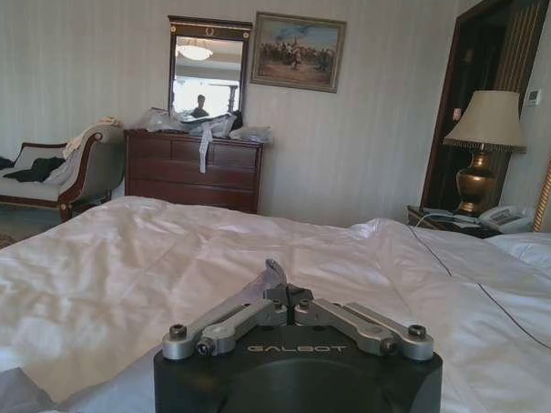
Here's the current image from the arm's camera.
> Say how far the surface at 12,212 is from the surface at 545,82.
419.8 centimetres
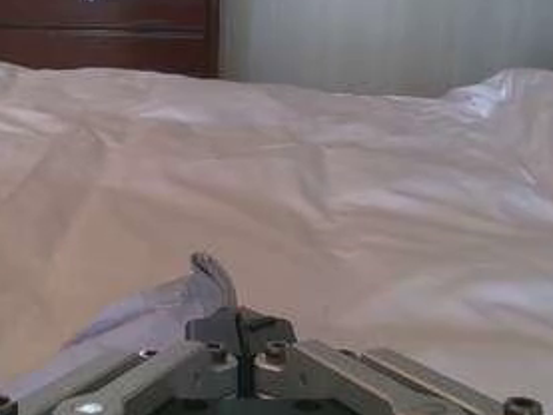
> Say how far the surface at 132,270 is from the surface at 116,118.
55.2 centimetres
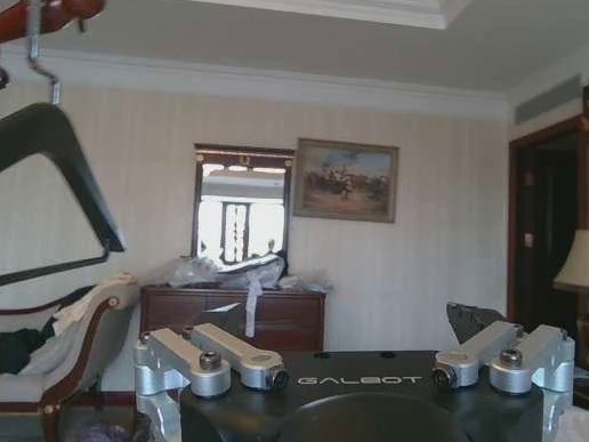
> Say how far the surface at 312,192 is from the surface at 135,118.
144.3 centimetres
